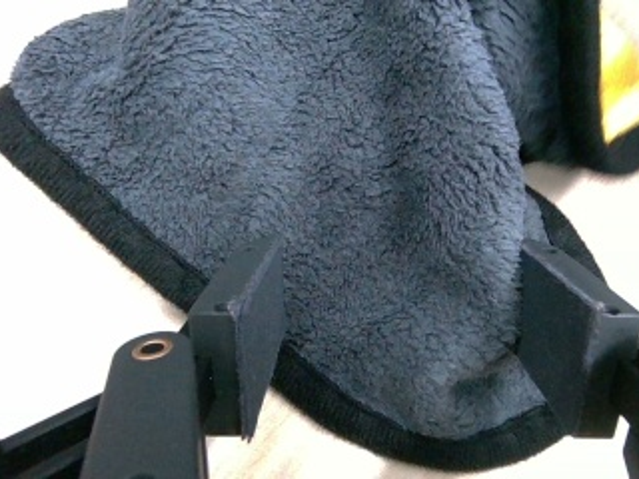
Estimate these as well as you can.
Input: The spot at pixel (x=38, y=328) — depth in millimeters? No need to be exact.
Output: 112
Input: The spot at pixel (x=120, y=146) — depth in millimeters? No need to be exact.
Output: 119
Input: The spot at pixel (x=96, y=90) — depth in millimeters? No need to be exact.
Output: 125
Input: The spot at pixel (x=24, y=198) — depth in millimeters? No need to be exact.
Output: 129
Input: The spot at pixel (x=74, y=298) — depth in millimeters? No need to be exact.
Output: 117
